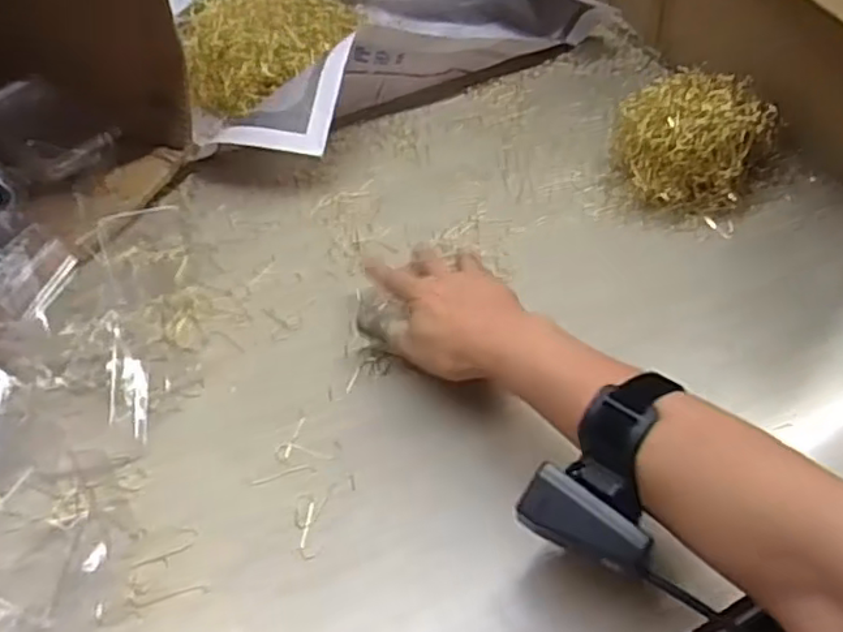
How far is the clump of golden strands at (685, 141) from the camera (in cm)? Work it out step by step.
Edges: (611, 142), (776, 142)
Physical size ~ 14.9 cm
Size in pixels = 776 - 611 = 165 px
Focal length ~ 740 px
Distance from the camera = focal length * physical size / size in pixels = 740 * 14.9 / 165 = 66.8 cm
